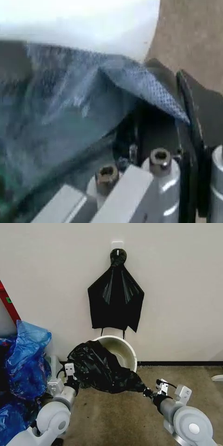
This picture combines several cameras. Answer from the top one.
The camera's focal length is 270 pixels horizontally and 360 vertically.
**How far would I have to move to get from the bag located at (50, 99) to the spot at (34, 52) in a straight line?**
0.7 inches

**How far would I have to move to get from the spot at (63, 55) to the spot at (127, 67) in a straight line?**
1.2 inches

**How far would I have to move to get from the spot at (119, 90) to the spot at (194, 153) in a straight line?**
1.6 inches

**How far would I have to move to get from the spot at (216, 153) to the spot at (71, 115) in a straight line?**
2.6 inches

**How far is the bag located at (50, 99) from where the picture was taken?**
4.9 inches

**Estimate depth: the spot at (194, 153).**
3.9 inches

